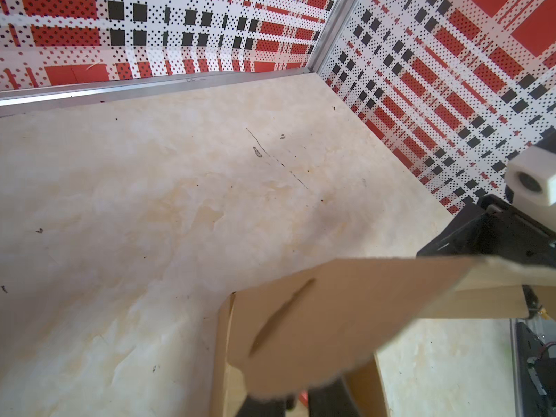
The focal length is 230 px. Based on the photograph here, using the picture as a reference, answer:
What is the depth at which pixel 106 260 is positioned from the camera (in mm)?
235

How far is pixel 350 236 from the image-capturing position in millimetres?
381

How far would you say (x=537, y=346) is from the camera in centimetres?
42.3

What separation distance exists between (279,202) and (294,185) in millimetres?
50

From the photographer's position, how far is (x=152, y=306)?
23.0 cm

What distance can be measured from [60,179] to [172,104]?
174 mm

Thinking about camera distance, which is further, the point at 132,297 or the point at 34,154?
the point at 34,154

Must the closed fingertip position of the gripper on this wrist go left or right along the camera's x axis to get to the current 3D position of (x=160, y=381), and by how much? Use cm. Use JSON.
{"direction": "left", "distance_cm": 10.4}

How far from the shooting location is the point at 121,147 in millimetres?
299

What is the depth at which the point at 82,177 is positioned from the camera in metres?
0.265

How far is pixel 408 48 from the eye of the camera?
21.45 inches

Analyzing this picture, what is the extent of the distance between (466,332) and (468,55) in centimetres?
53.5

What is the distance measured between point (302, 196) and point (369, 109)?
0.435 m

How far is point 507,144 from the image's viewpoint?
497 millimetres

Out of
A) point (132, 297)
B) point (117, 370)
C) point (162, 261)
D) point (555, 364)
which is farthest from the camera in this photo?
point (555, 364)

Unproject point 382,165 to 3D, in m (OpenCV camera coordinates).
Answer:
(0.253, -0.096, 0.543)

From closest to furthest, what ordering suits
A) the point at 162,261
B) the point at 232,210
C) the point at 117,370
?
the point at 117,370 → the point at 162,261 → the point at 232,210

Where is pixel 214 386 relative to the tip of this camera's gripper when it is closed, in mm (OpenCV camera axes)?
(-61, 94, 116)

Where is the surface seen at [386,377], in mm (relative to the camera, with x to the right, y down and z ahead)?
(136, 196, 283)

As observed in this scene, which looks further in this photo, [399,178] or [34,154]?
[399,178]

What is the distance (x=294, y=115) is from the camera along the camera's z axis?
0.494 m

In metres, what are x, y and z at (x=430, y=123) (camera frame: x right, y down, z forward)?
(0.397, -0.207, 0.576)

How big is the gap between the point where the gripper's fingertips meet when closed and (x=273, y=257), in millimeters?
211

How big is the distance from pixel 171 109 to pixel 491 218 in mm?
424

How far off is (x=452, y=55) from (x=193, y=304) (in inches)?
26.94

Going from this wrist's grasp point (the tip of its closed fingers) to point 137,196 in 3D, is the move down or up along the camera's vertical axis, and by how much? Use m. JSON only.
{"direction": "up", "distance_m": 0.063}

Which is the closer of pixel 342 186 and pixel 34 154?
pixel 34 154
